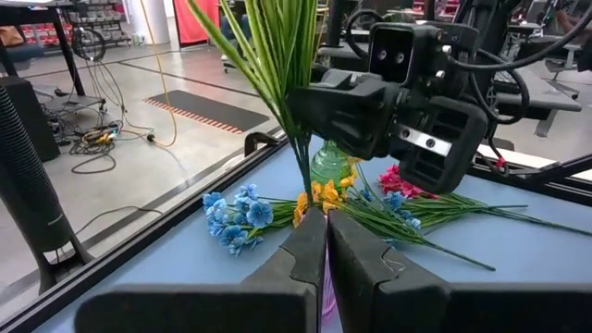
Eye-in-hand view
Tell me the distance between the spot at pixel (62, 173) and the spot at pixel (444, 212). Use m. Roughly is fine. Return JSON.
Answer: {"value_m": 2.48}
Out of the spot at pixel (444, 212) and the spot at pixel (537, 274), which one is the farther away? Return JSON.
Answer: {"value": "spot at pixel (444, 212)"}
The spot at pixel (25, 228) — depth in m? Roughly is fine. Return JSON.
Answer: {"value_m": 1.10}
